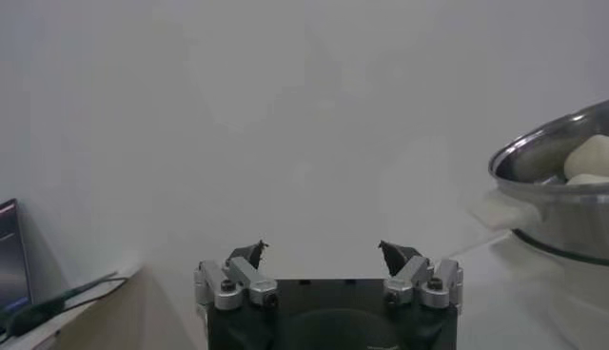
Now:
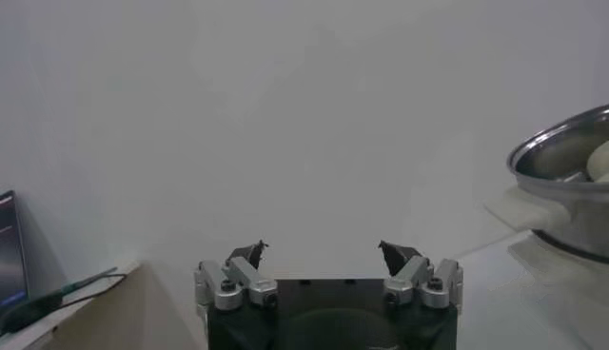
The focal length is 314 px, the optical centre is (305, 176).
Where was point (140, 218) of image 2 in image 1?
[140, 223]
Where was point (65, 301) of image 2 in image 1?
[67, 305]
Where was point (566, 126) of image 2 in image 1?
[542, 131]
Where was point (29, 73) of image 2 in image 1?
[30, 84]
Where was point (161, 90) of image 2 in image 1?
[159, 99]
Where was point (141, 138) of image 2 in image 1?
[140, 145]
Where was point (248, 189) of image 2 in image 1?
[245, 194]
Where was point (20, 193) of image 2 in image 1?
[21, 200]
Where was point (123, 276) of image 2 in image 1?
[124, 280]
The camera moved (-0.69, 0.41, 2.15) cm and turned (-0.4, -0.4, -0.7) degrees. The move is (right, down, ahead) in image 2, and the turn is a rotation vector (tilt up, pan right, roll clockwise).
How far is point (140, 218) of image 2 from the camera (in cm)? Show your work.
In image 1: (140, 223)
Lens distortion: small
With the camera's turn undone = (140, 223) rotated by (0.4, 0.4, 0.7) degrees = (142, 219)
Shift in x = 142 − 140 = 2 px, too small to triangulate
Estimated depth ≈ 66.5 cm
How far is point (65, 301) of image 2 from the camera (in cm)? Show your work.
In image 1: (67, 305)
Lens distortion: small
With the camera's turn undone = (67, 305) rotated by (0.4, 0.4, 0.7) degrees = (70, 299)
Shift in x = 70 − 65 = 5 px, too small to triangulate
Estimated depth ≈ 52.5 cm
